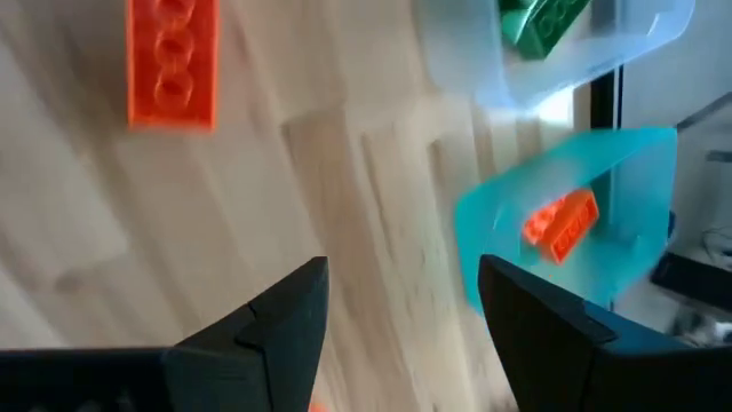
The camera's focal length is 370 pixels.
Nudging the red block at (172,24) sideways with fingers on its left side in the camera's view: away from the gripper or toward the gripper?
toward the gripper

Would pulling the teal bin at (636,184) to the left bring it closer to the centre of the photo?
yes

